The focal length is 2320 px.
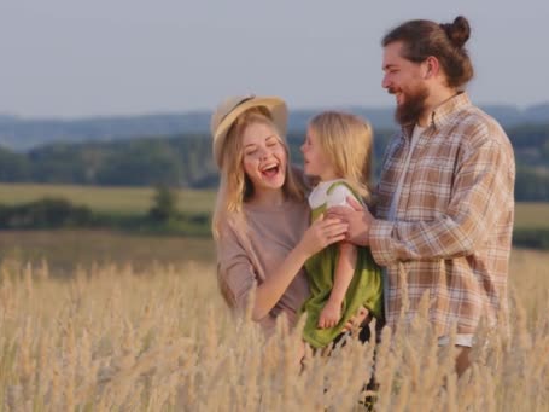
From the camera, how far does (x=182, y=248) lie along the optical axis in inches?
2627

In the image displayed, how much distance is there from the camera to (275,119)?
929cm

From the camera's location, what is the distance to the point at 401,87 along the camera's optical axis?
8.49m

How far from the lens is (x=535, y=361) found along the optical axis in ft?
18.8

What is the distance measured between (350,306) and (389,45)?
38.5 inches

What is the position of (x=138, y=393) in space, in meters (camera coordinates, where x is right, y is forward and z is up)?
(-0.37, 6.33, -0.51)

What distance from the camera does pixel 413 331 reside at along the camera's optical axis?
577 cm

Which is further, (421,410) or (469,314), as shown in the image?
(469,314)

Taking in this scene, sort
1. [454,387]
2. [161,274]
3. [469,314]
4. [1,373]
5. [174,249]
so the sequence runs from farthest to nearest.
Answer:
[174,249], [161,274], [1,373], [469,314], [454,387]

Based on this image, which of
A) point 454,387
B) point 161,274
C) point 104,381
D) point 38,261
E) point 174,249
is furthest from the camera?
point 174,249

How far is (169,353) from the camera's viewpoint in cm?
550

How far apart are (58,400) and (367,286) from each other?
3.22 m

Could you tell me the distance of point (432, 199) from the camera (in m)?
8.38

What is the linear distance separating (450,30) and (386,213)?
2.57ft

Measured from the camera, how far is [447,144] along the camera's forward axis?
8375 mm

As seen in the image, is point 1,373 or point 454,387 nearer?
point 454,387

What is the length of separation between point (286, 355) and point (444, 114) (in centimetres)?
414

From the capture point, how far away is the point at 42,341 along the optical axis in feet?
18.2

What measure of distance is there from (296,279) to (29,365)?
136 inches

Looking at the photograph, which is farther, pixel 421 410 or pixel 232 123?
pixel 232 123

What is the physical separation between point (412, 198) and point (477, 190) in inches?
16.7

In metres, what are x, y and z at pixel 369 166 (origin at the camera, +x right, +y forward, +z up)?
(0.36, 8.82, 0.15)

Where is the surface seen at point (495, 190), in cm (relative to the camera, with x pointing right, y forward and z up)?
(78, 819, 6)
